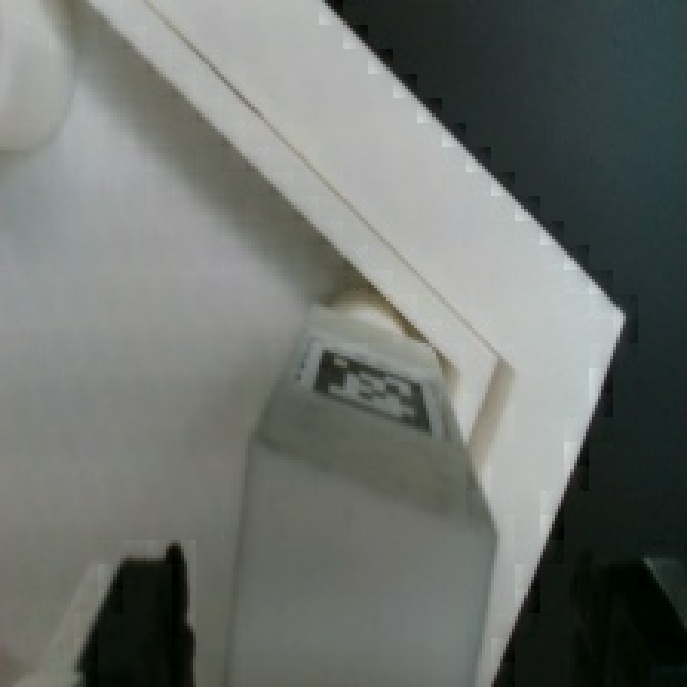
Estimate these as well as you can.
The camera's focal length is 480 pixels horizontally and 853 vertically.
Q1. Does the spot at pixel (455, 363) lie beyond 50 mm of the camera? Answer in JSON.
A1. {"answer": true}

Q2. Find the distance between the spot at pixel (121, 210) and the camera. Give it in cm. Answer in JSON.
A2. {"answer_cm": 14.5}

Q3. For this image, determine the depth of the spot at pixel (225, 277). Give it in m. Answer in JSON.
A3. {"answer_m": 0.145}

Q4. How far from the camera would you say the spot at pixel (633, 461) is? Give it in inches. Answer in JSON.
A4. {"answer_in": 5.9}

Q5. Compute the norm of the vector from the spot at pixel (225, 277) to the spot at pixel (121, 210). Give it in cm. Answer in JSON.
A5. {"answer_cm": 3.3}

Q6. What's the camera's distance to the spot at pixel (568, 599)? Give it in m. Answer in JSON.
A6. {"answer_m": 0.155}

